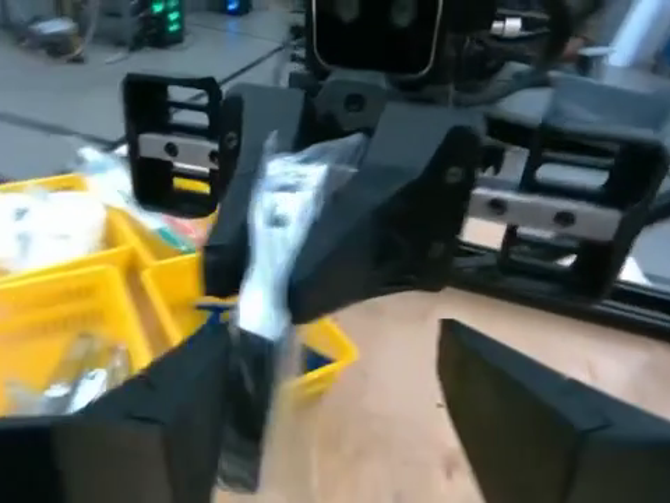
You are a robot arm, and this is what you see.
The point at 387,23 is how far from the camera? Approximately 0.163 metres.
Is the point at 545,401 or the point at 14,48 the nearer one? The point at 545,401.
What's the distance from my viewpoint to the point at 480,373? Approximately 0.087 metres.
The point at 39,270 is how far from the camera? Approximately 0.310 metres.
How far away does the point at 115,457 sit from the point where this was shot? Approximately 0.043 metres.
